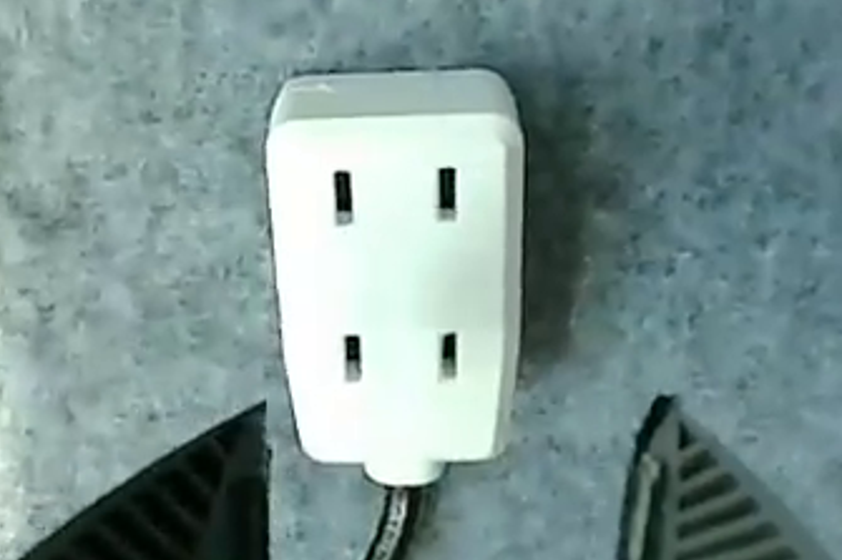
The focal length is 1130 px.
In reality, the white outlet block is 1 inch wide.
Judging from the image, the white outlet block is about 2 inches long.
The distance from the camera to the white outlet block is 5 inches.
